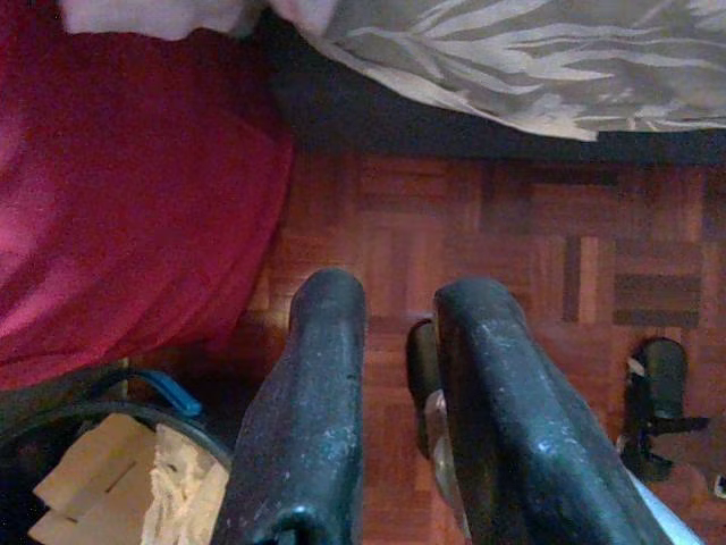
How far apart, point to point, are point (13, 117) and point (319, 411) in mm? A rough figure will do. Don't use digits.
Two hundred seventy-nine millimetres.
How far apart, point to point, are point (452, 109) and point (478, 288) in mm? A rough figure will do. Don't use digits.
Three hundred eighty-six millimetres.
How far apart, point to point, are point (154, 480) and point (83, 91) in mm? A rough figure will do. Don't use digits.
Four hundred twelve millimetres.
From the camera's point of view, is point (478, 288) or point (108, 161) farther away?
Point (108, 161).
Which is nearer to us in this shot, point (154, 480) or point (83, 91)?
Point (83, 91).
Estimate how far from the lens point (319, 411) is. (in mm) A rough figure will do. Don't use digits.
Fifty-nine millimetres.
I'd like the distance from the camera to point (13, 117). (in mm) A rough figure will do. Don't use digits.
Two hundred forty-three millimetres.
